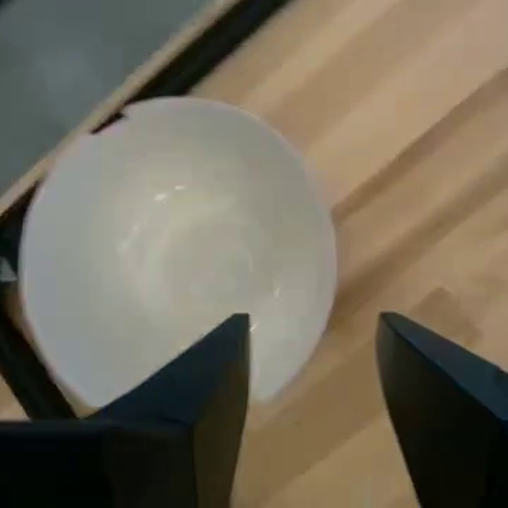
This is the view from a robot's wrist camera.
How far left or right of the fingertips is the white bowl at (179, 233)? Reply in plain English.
Roughly 0.071 meters left.
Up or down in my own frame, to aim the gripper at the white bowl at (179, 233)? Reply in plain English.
You'd move down.
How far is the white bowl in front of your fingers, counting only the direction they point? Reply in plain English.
About 0.219 meters along the axis.
